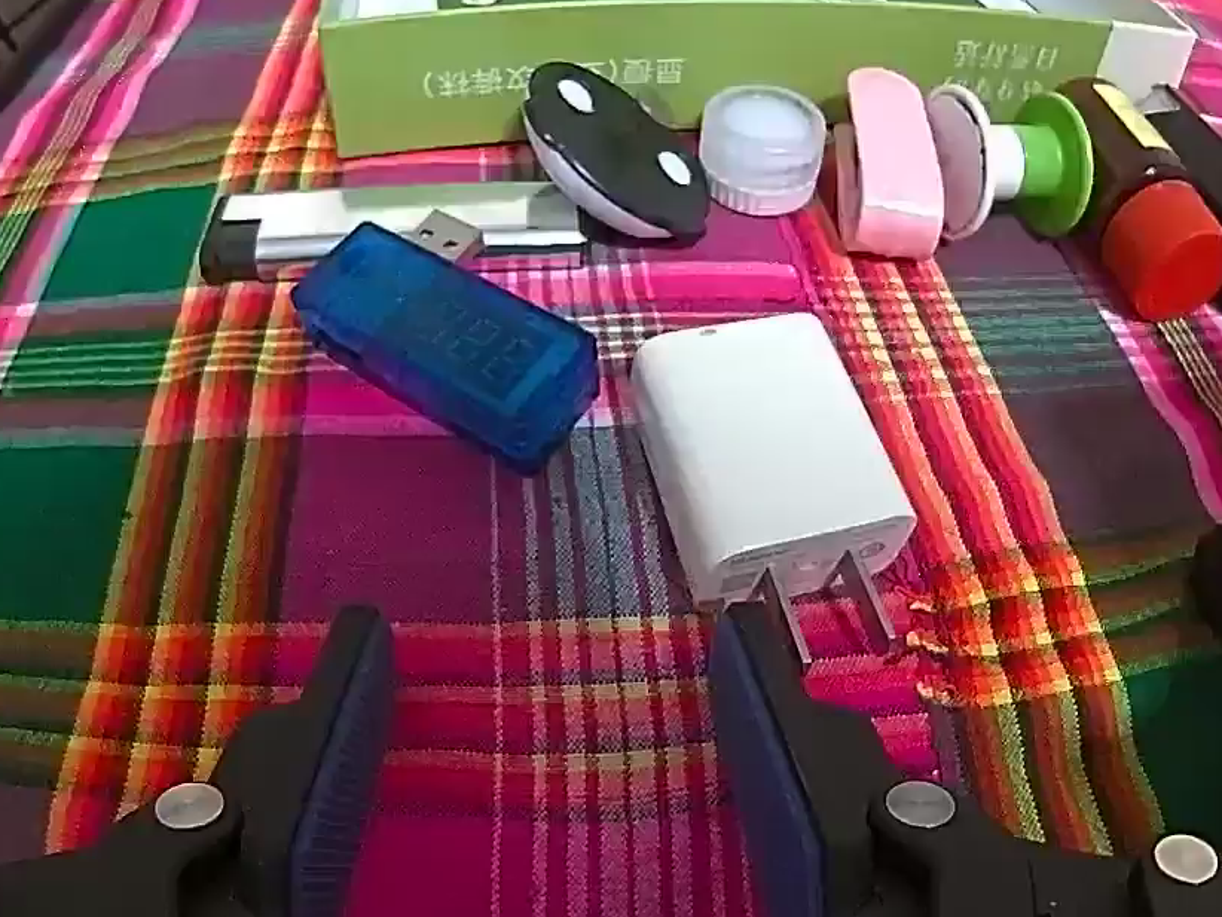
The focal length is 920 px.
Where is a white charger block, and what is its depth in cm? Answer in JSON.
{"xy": [769, 461], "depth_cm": 12.6}
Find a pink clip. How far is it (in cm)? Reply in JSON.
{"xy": [892, 199], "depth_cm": 16.8}
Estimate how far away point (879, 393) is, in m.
0.16
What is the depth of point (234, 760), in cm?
8.3
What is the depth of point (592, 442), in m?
0.15
